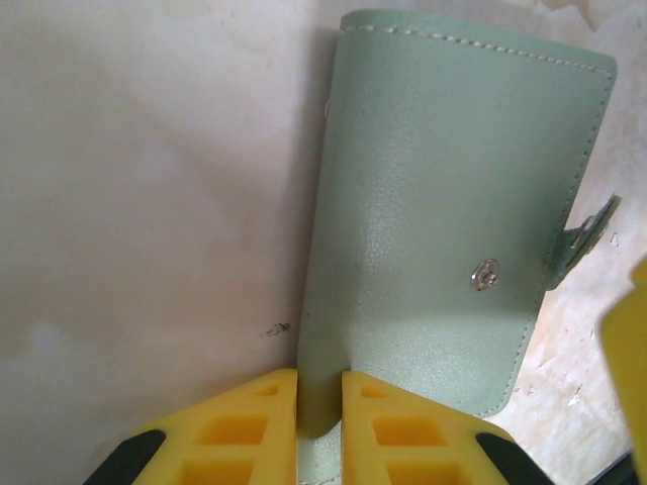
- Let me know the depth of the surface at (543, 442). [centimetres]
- approx. 21.8 cm
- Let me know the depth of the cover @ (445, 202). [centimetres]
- approx. 8.6 cm
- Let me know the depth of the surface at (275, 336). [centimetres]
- approx. 9.1 cm
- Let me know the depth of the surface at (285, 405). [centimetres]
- approx. 7.3 cm
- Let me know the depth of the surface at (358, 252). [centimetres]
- approx. 8.1 cm
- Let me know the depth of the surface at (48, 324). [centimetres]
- approx. 6.4 cm
